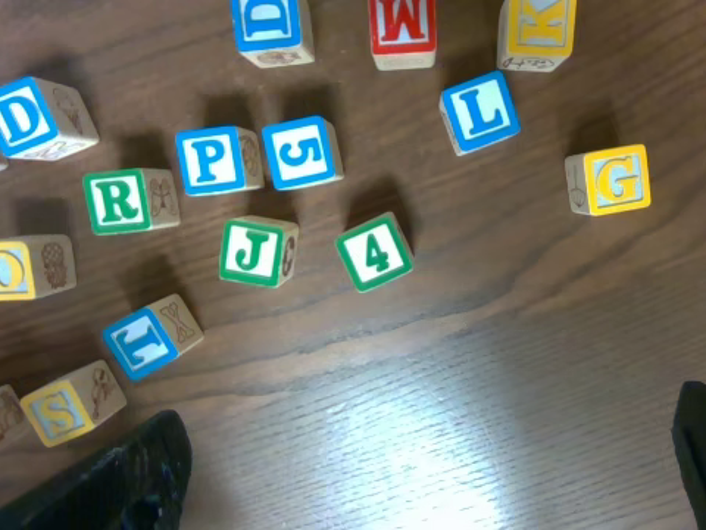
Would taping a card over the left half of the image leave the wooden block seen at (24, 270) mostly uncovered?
no
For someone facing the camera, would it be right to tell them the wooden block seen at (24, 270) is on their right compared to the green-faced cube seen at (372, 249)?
yes
